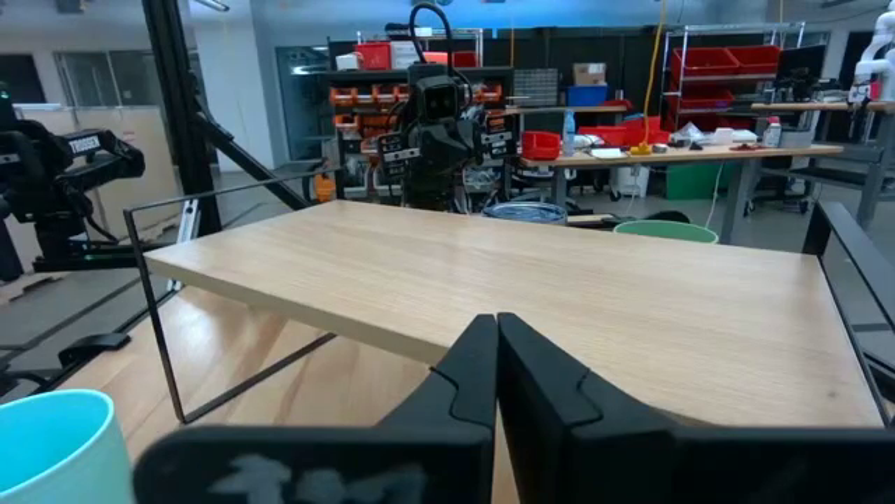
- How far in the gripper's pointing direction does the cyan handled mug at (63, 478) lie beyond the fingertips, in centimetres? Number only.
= 6.2
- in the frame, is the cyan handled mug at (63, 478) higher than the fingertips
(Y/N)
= N
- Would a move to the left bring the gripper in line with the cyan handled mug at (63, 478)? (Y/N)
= Y
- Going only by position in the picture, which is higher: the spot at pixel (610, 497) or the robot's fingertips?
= the robot's fingertips
